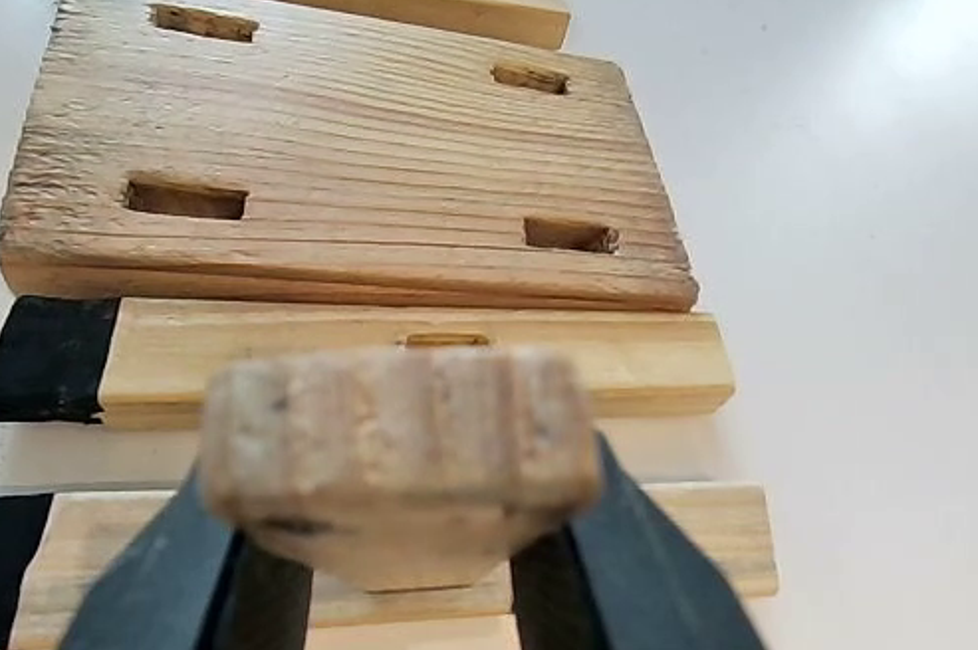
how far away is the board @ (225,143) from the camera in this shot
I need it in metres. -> 0.176 m
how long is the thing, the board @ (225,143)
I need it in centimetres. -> 20.2 cm
